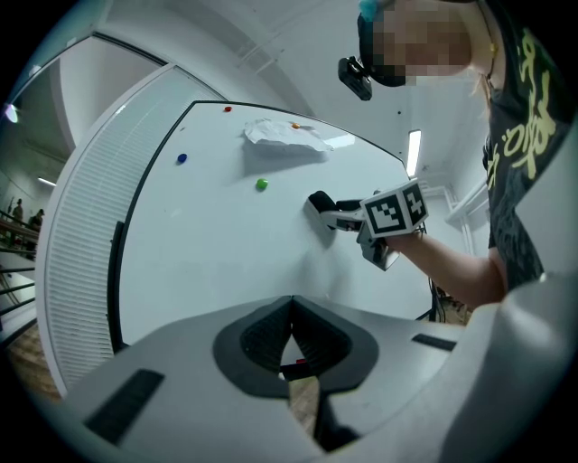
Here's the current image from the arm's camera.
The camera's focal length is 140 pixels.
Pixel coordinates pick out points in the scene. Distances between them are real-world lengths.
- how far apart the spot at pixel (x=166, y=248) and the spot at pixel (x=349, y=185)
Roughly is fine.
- 528 mm
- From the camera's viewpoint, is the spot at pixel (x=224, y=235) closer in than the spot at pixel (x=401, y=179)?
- yes
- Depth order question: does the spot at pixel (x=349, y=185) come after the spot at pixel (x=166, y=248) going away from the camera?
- yes
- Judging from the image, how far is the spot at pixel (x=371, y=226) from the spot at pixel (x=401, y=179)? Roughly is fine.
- 629 mm
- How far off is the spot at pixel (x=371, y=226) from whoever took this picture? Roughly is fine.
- 209 mm
